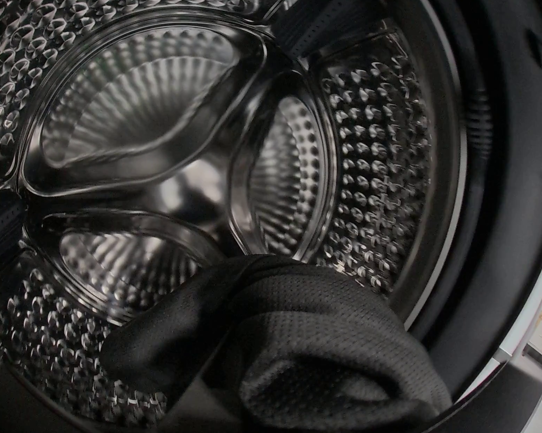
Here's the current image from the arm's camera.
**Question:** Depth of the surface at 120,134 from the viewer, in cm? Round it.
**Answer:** 15 cm.

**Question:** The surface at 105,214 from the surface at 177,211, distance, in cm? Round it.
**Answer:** 9 cm.

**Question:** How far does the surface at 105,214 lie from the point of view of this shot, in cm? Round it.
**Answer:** 17 cm.

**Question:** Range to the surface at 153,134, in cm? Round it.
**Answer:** 17 cm.

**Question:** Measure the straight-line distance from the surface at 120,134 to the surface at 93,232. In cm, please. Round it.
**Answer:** 13 cm.

